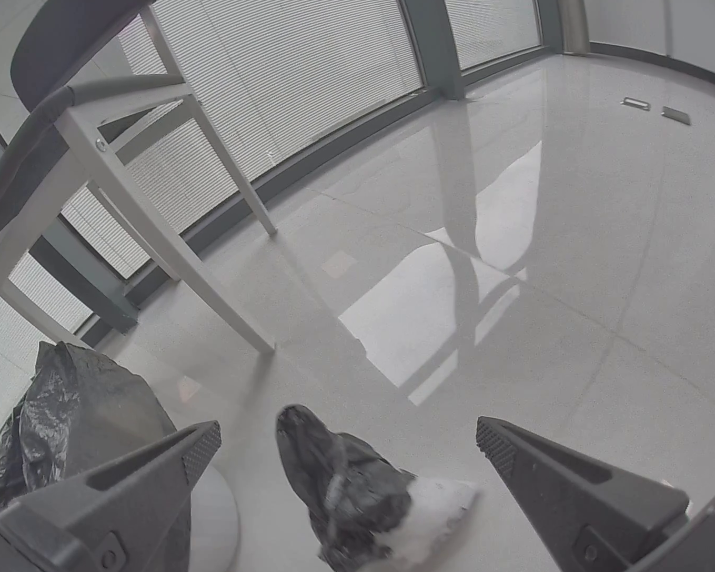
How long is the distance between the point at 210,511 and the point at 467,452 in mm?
291

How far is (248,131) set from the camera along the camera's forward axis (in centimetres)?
76.1

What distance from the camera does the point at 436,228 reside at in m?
0.48

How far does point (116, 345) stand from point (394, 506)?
0.86 meters

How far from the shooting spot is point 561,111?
2.184 ft

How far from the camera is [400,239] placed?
49.3 centimetres

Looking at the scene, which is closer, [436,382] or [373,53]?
[436,382]

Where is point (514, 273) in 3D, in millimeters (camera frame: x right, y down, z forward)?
(224, -19, 358)

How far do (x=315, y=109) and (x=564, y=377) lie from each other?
100.0 cm

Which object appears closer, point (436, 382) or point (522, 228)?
point (436, 382)

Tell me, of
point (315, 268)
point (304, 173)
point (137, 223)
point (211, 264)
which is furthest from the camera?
point (304, 173)

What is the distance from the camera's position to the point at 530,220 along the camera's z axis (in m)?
0.41

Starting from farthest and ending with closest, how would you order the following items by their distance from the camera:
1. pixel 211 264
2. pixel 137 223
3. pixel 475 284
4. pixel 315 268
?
pixel 211 264
pixel 315 268
pixel 475 284
pixel 137 223

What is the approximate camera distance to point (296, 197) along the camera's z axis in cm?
77.0

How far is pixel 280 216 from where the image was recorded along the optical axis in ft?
2.37

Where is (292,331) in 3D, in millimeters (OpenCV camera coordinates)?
(-105, 74, 427)

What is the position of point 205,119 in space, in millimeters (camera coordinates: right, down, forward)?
(-314, -350, 466)

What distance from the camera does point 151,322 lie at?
617 mm

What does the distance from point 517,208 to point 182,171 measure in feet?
2.88

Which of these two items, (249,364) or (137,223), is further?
(249,364)

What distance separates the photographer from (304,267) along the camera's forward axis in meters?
0.53

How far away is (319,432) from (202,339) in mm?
446

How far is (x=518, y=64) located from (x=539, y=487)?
202.3 centimetres
